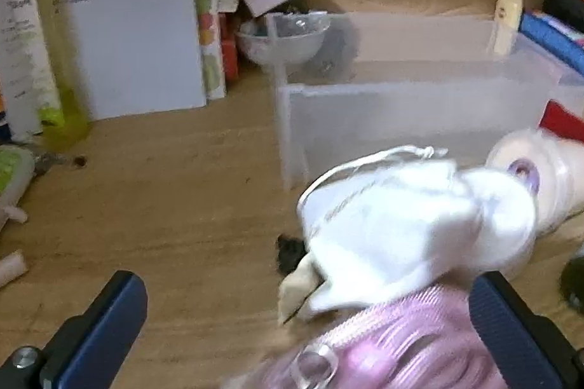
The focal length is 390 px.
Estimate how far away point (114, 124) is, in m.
0.348
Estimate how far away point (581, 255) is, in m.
0.171
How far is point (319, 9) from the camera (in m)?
0.464
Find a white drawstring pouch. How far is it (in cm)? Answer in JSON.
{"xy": [383, 230], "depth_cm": 16.3}
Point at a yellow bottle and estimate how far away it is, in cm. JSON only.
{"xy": [44, 40], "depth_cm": 26.3}
